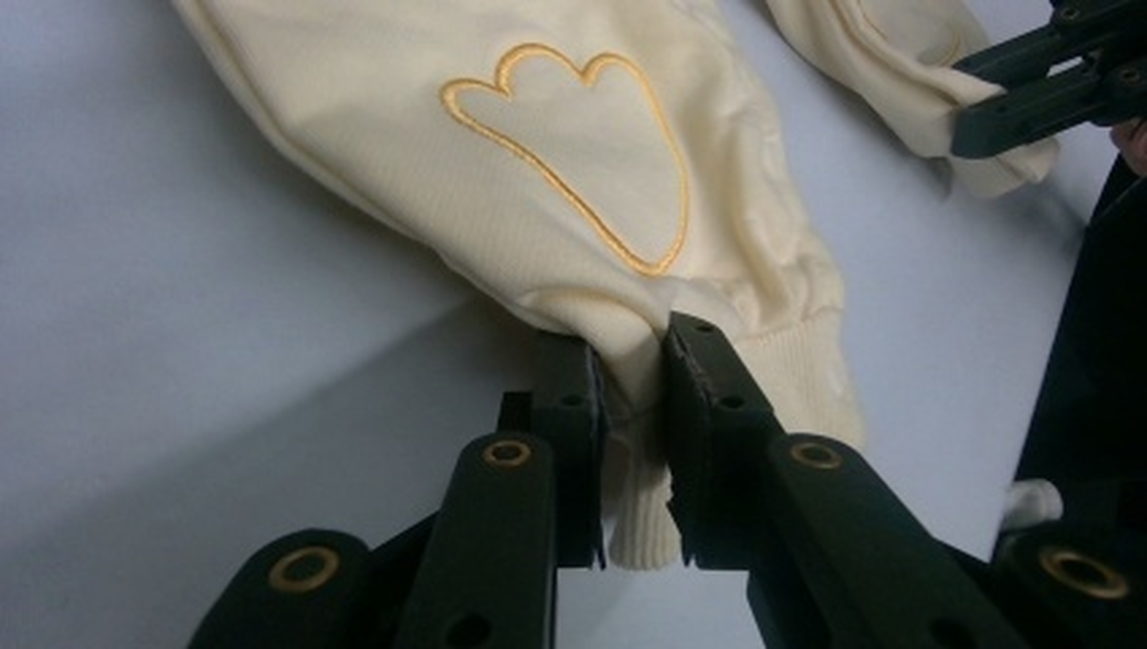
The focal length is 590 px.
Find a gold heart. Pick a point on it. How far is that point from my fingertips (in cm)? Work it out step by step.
Where the fingertips would meet: pixel (623, 363), depth ≈ 11.4 cm
Gold heart: pixel (528, 50), depth ≈ 11.8 cm
Forward = object depth − fingertip depth = 11.8 − 11.4 = 0.4 cm
Right of the fingertips ≈ -1.9 cm
Down from the fingertips ≈ -6.3 cm
Straight-line distance = √(forward² + right² + down²) = √(0.4² + (-1.9)² + (-6.3)²) = 6.6 cm
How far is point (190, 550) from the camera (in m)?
0.086
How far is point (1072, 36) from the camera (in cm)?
21.3
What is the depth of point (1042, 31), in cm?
22.1
